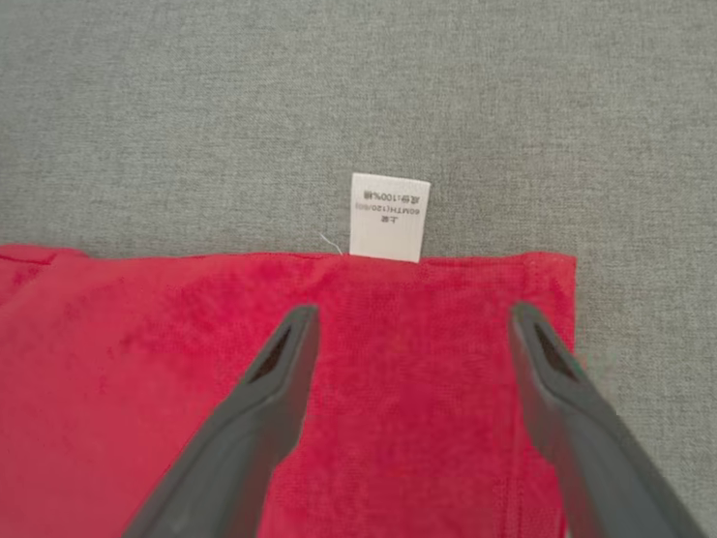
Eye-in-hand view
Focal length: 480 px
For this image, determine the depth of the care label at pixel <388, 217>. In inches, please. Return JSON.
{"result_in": 6.3}
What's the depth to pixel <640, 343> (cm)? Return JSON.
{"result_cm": 15.1}
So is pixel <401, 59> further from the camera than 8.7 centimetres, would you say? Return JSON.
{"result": true}
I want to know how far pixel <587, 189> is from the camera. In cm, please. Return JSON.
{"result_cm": 16.7}
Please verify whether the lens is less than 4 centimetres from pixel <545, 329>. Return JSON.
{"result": false}
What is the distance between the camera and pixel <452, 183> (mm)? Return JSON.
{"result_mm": 179}
